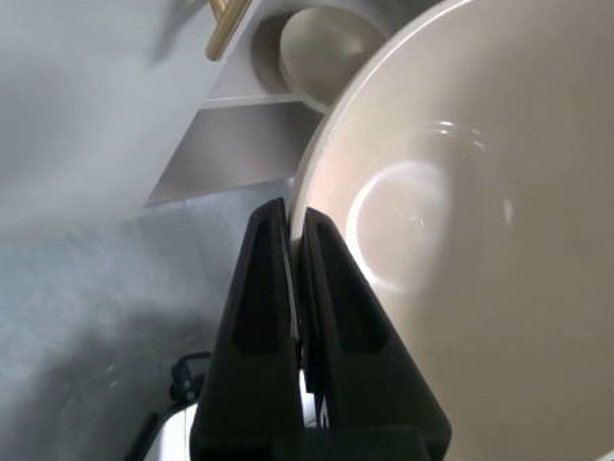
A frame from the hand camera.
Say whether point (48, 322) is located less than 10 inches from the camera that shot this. no
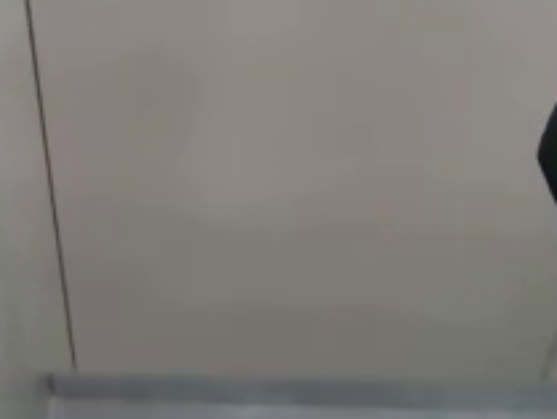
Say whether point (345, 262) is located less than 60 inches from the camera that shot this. yes
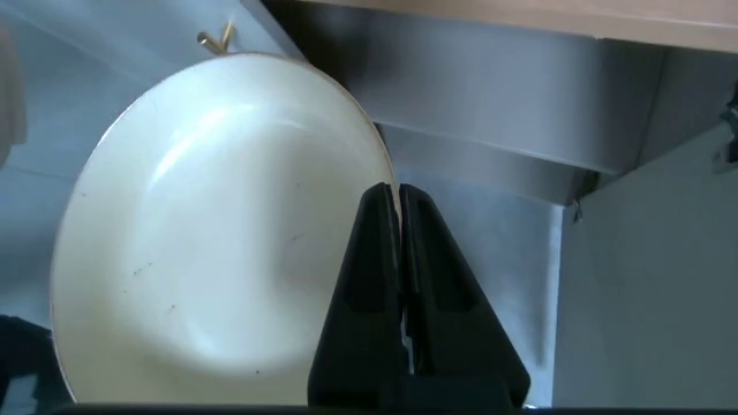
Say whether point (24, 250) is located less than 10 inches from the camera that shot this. no
